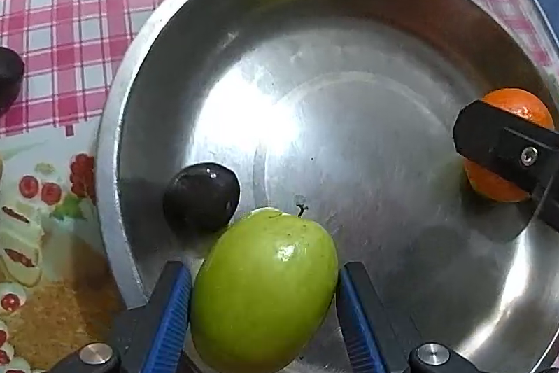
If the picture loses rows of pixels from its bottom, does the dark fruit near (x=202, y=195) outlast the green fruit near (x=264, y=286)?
yes
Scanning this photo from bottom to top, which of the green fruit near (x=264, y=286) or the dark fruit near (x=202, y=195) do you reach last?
the dark fruit
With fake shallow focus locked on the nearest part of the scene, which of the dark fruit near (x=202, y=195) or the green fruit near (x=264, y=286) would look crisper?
the green fruit
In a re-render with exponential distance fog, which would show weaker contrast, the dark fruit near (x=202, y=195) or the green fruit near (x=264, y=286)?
the dark fruit
